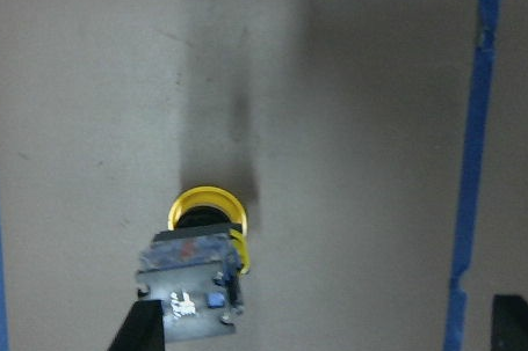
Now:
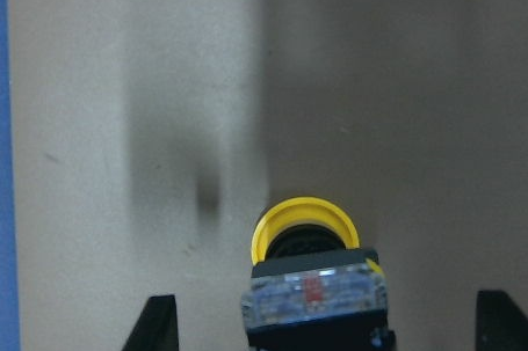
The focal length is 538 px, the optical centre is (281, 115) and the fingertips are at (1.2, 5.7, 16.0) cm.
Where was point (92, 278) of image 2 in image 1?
[55, 242]
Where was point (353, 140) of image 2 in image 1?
[240, 146]
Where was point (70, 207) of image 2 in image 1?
[37, 191]
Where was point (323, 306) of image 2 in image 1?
[187, 259]
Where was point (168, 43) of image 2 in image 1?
[105, 75]
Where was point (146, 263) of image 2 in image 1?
[94, 232]
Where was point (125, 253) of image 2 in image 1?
[79, 225]
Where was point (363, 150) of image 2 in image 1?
[248, 153]
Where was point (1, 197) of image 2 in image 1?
out of view
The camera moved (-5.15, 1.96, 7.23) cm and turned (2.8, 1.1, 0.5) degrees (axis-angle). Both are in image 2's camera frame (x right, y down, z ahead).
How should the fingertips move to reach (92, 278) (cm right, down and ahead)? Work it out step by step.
Match in image 1: (55, 242)
Lens distortion: small
With the camera's turn undone = (55, 242) rotated by (-2.8, -1.1, -0.5) degrees = (41, 273)
Parallax in x = 41 - 92 = -51 px
Pixels from centre = 41 - 281 = -240 px
Depth = (focal length · move right - pixels from centre · move ahead) / parallax = (538 · (-5.15) - (-240) · 7.23) / (-51) = (-2770.7 - (-1735.2)) / (-51) = -1035.5 / (-51) = 20.3 cm
Right of the camera = (x - centre x) · depth / focal length = (92 - 281) · 20.3 / 538 = -7.1 cm
Down from the camera = (y - centre y) · depth / focal length = (278 - 115) · 20.3 / 538 = 6.2 cm
Offset = (right, down, depth) - fingertips = (-7.1, 6.2, 20.3) - (1.2, 5.7, 16.0) = (-8.3, 0.5, 4.3) cm
Is that point where the fingertips would close? no
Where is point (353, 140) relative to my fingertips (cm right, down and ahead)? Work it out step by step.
Match in image 1: (240, 146)
Lens distortion: small
With the camera's turn undone = (240, 146) rotated by (-2.8, -1.1, -0.5) degrees = (230, 173)
Parallax in x = 230 - 353 = -123 px
Pixels from centre = 230 - 281 = -51 px
Depth = (focal length · move right - pixels from centre · move ahead) / parallax = (538 · (-5.15) - (-51) · 7.23) / (-123) = (-2770.7 - (-368.73)) / (-123) = -2401.97 / (-123) = 19.5 cm
Right of the camera = (x - centre x) · depth / focal length = (353 - 281) · 19.5 / 538 = 2.6 cm
Down from the camera = (y - centre y) · depth / focal length = (140 - 115) · 19.5 / 538 = 0.9 cm
Offset = (right, down, depth) - fingertips = (2.6, 0.9, 19.5) - (1.2, 5.7, 16.0) = (1.4, -4.8, 3.5) cm
Is that point where the fingertips would close? no
